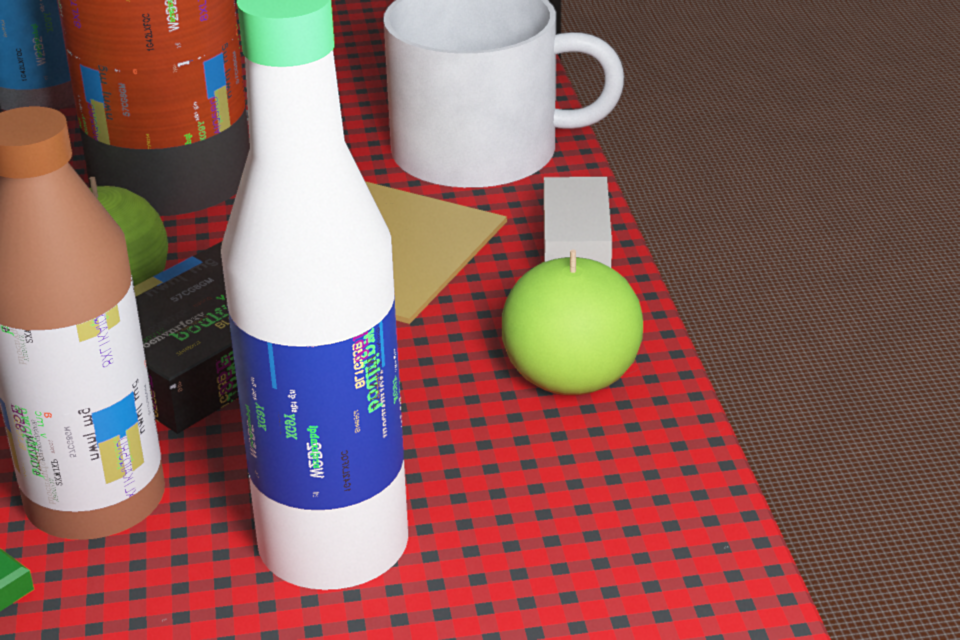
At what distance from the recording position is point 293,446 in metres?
0.61

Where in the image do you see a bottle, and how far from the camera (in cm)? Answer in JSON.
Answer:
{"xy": [312, 317], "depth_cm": 58.2}

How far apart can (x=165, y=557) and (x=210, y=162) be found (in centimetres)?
27.4

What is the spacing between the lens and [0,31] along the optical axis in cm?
95.9

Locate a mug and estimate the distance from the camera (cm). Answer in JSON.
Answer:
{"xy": [482, 91], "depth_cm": 87.4}

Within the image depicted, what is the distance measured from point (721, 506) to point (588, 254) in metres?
0.16

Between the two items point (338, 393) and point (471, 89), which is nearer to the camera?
point (338, 393)

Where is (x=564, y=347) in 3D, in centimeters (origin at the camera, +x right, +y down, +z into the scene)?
(3.6, 1.2, 71.7)

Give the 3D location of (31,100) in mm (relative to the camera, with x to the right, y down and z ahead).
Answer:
(-259, -127, 982)

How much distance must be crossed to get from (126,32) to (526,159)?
22.0 cm

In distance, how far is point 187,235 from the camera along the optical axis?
0.87 meters

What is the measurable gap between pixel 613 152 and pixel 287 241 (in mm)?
2154

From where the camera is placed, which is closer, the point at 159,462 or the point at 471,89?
the point at 159,462

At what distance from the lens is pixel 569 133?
953mm

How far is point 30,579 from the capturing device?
0.65m

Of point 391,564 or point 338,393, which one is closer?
point 338,393

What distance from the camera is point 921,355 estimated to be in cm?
222.7

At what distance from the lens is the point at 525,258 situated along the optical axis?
33.32 inches

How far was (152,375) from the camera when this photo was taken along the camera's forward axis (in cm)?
72.6
